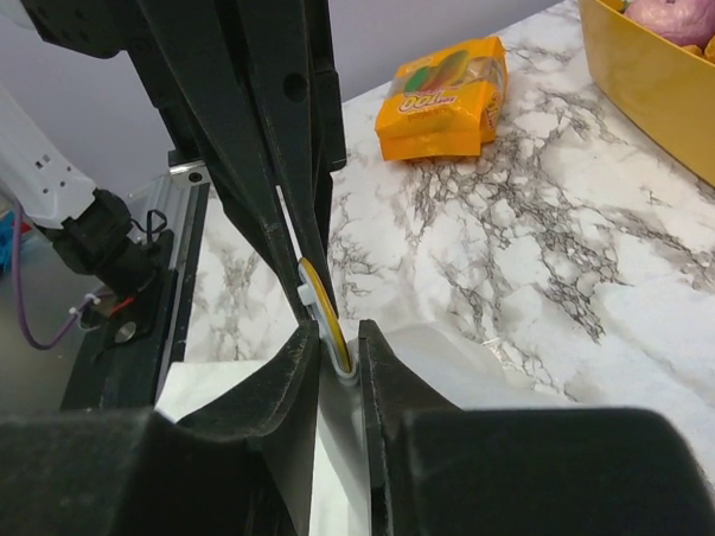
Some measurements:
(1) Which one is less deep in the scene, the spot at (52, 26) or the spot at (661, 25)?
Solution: the spot at (52, 26)
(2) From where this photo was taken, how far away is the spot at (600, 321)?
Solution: 347 millimeters
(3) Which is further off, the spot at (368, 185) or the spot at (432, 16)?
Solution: the spot at (432, 16)
